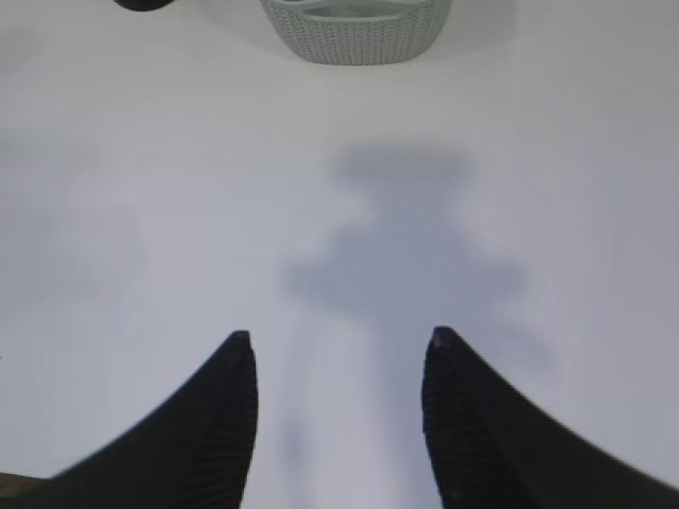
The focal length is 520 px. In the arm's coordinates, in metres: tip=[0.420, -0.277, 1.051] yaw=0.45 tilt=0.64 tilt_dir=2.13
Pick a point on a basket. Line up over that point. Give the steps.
Basket: at (355, 23)
Spot straight below the gripper: (358, 343)
Error right in the image ≈ 0.002 m
Error up in the image ≈ 0.225 m
Image right, in the arm's axes = (cos(yaw), sin(yaw)) = (cos(0.45), sin(0.45)) = (0.900, 0.435)
Image up, in the arm's axes = (-sin(yaw), cos(yaw)) = (-0.435, 0.900)
Move = error right × image right + error up × image up = 0.002 × (0.900, 0.435) + 0.225 × (-0.435, 0.900) = (-0.096, 0.203) m
New position = tip + move = (0.420, -0.277) + (-0.096, 0.203) = (0.324, -0.074) m
Distance to move = √((-0.096)² + 0.203²) = 0.225 m
Lined up before moving (within 0.02 m)? 0.225 ≥ 0.02, so no
